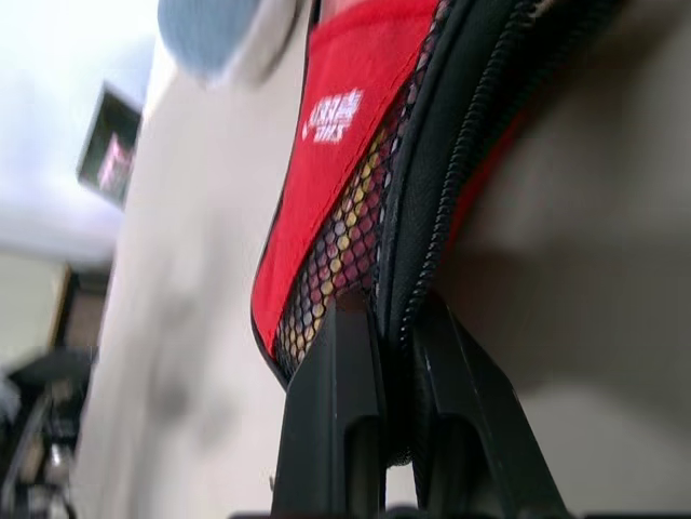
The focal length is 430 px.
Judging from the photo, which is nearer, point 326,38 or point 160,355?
point 326,38

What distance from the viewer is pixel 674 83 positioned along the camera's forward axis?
0.269 ft

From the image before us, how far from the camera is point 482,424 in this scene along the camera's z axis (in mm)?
61

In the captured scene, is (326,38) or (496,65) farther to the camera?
(326,38)

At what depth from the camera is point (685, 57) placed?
81 millimetres

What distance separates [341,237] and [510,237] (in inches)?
1.59

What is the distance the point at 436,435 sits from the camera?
0.062 metres

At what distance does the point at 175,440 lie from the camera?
0.910ft

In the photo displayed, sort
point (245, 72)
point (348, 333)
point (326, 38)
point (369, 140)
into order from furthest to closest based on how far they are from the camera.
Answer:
point (245, 72) > point (326, 38) > point (369, 140) > point (348, 333)

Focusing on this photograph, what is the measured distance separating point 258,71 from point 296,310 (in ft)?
0.681

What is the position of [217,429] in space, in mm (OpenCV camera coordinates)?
(-67, 94, 233)

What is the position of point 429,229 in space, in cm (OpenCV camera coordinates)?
(1.5, -0.5, 7.3)

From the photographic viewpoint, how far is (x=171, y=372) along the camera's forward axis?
306mm

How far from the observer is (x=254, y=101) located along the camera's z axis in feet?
0.940

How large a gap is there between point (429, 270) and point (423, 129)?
24mm

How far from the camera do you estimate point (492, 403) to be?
6.3 centimetres

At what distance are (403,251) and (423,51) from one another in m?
0.036

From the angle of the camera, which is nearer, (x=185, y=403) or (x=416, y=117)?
(x=416, y=117)

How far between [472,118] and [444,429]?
5.1 centimetres

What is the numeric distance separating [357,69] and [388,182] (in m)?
0.066

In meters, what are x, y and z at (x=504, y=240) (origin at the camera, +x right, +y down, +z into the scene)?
(0.039, -0.004, 0.101)

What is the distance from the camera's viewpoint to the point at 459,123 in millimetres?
73

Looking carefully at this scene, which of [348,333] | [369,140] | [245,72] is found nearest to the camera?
[348,333]
